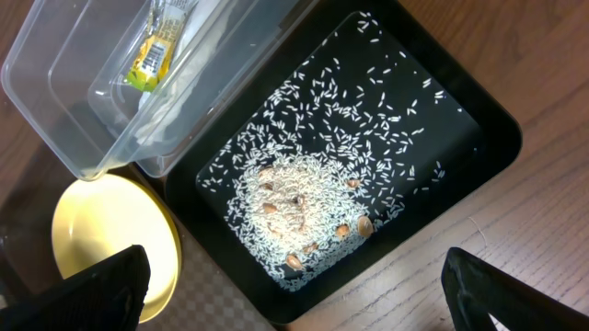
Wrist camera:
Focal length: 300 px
(1) The yellow plate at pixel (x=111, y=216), relative to the gripper: left side or right side?
Solution: Left.
(2) Advance the TCP 220 millimeters along its approach direction: would it remain short of the black tray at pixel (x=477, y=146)?
Solution: No.
(3) teleop check: sideways distance from claw to the black tray?
Solution: 155 millimeters right.
(4) How far is the yellow plate from me, looking through this camera?
Solution: About 365 millimeters.
